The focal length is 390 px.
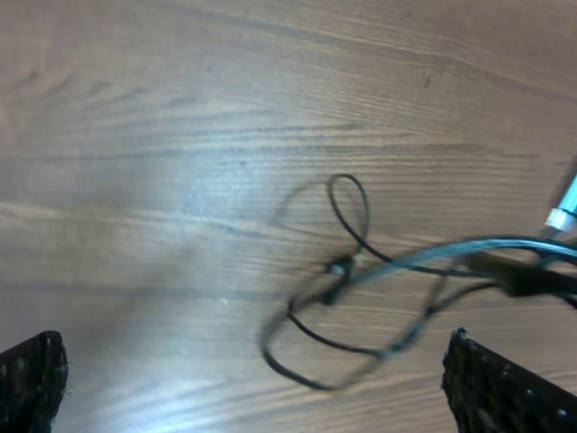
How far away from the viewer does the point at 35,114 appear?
0.34 m

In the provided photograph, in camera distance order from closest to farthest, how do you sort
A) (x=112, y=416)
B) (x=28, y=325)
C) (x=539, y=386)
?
(x=539, y=386)
(x=28, y=325)
(x=112, y=416)

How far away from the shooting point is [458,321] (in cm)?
49.3

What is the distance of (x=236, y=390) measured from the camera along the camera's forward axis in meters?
0.40

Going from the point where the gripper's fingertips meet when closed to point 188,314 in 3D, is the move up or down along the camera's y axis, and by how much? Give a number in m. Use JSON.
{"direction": "down", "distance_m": 0.064}

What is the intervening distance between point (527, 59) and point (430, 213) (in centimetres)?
25.4

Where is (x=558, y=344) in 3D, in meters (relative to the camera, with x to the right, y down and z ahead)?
(0.362, 0.172, 0.547)

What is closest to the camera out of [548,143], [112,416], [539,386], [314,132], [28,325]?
[539,386]

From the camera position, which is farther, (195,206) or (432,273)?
(432,273)

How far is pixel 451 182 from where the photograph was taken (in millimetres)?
490

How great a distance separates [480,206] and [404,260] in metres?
0.13

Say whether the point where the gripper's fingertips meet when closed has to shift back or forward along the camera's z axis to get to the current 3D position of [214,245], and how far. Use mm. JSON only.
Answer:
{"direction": "forward", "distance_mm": 297}

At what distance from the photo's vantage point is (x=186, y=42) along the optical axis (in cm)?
38.5

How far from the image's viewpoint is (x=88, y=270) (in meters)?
0.35

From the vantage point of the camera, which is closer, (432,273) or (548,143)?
(432,273)

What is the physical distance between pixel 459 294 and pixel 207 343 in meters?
0.31

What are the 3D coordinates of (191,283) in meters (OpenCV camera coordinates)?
(-0.097, 0.067, 0.384)

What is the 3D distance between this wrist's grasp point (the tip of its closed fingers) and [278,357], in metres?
0.34

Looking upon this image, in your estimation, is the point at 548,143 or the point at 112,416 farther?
the point at 548,143

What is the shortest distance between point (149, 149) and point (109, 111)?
0.05 metres

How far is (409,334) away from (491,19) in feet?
1.34

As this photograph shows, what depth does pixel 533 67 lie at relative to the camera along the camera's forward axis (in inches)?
21.09

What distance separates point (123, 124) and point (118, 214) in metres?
0.09

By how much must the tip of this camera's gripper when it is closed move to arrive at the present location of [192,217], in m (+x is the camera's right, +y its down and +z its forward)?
(-0.088, -0.033, 0.290)

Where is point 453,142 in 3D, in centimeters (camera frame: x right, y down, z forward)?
(20.1, -9.0, 49.2)

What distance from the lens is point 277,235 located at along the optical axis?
16.33 inches

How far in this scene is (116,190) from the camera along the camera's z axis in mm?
361
